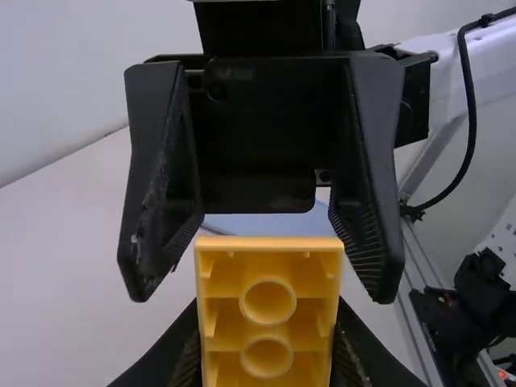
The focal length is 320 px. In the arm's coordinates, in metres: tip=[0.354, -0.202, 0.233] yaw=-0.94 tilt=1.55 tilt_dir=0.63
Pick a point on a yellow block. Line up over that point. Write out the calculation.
Yellow block: at (269, 310)
Spot straight below the gripper: (266, 310)
Gap right in the picture ≈ -0.003 m
Gap up in the picture ≈ -0.013 m
Picture right, in the arm's axes = (cos(yaw), sin(yaw)) = (cos(-0.94), sin(-0.94)) = (0.590, -0.808)
Picture up, in the arm's axes = (-sin(yaw), cos(yaw)) = (0.808, 0.590)
Move = gap right × picture right + gap up × picture up = -0.003 × (0.590, -0.808) + (-0.013) × (0.808, 0.590) = (-0.012, -0.005) m
New position = tip + move = (0.354, -0.202) + (-0.012, -0.005) = (0.342, -0.207) m
Distance to move = √((-0.012)² + (-0.005)²) = 0.013 m
Lined up before the move (within 0.02 m)? 0.013 < 0.02, so yes
